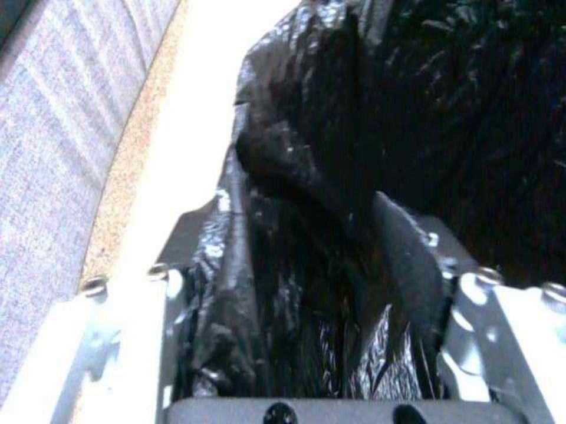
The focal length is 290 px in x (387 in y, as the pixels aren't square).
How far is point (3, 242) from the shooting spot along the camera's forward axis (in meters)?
0.29

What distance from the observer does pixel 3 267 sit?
0.29m

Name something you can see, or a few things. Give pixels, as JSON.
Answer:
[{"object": "black bag", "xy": [448, 88]}]
